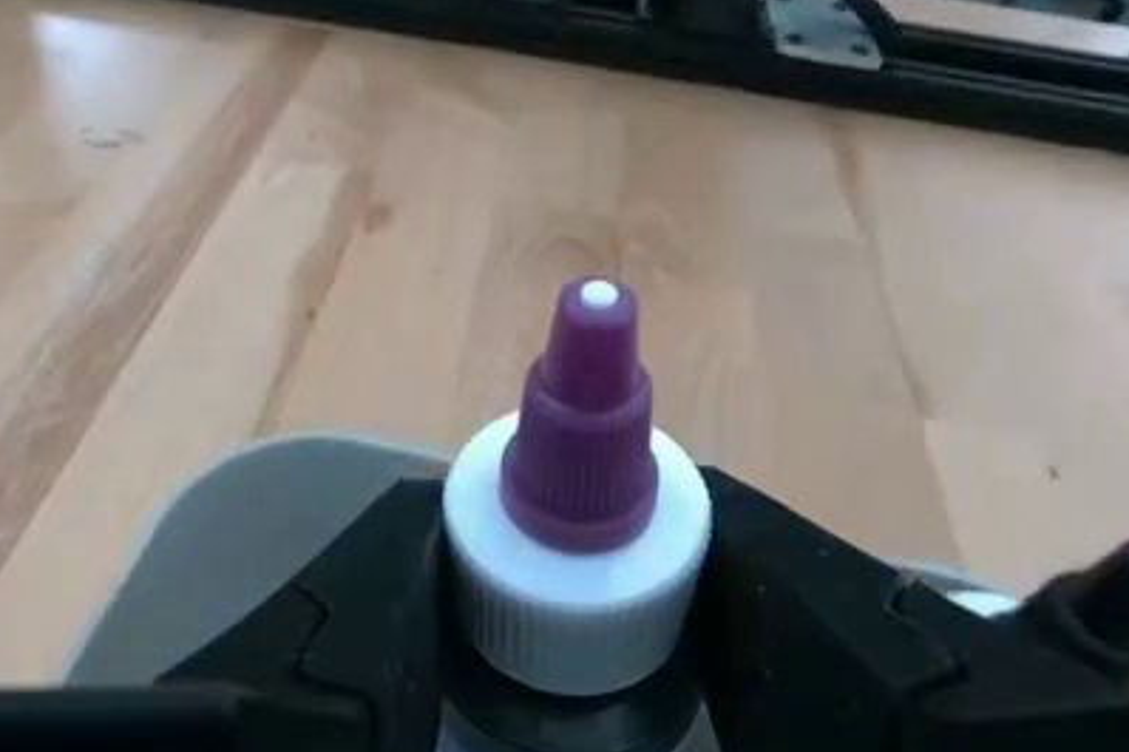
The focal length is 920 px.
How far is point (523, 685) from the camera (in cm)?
8.9
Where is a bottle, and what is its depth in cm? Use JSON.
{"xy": [577, 512], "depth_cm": 8.2}
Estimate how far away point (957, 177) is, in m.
0.40
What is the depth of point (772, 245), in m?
0.34
